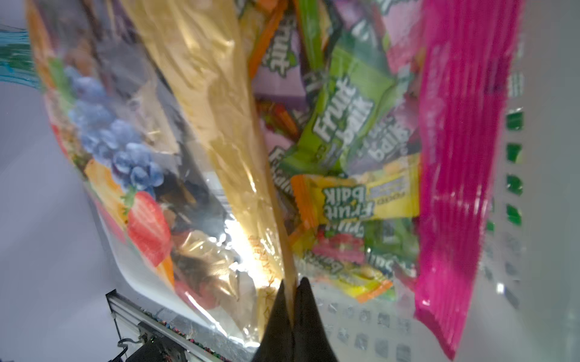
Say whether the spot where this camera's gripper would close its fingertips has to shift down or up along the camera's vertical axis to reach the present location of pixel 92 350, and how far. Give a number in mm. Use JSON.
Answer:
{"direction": "down", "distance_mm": 446}

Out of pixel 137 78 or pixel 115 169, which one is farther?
pixel 115 169

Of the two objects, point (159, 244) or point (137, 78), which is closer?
point (137, 78)

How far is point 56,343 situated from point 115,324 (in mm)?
127

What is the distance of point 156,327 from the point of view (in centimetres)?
49.7

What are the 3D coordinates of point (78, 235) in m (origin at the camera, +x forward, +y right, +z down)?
(0.593, -0.622, 0.161)

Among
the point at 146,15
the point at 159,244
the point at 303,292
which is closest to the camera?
the point at 146,15

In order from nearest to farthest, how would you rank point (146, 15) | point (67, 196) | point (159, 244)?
1. point (146, 15)
2. point (159, 244)
3. point (67, 196)

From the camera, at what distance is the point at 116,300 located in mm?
605

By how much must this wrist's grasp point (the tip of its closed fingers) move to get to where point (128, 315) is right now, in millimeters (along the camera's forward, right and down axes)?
(481, -463, 318)

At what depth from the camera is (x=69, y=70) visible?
0.286 ft

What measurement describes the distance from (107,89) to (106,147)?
0.091 feet

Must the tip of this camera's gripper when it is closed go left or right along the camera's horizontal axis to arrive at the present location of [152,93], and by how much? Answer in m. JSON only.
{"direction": "left", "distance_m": 0.055}

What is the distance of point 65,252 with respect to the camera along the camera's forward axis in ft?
1.872

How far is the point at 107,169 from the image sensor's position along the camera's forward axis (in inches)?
4.13

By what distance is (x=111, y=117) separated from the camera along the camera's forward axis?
0.299 ft

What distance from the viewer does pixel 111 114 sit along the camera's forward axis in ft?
0.297

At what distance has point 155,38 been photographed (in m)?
0.065

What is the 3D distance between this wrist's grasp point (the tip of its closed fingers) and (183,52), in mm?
99

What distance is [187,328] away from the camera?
0.422 meters

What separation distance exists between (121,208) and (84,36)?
8.0 centimetres

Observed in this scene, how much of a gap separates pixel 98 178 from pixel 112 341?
886mm

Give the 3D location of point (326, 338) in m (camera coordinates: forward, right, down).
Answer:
(0.063, 0.011, 0.047)

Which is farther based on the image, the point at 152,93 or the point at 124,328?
the point at 124,328

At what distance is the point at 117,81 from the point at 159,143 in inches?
1.04

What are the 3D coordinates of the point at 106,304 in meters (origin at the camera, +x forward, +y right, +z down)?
(0.648, -0.589, 0.383)
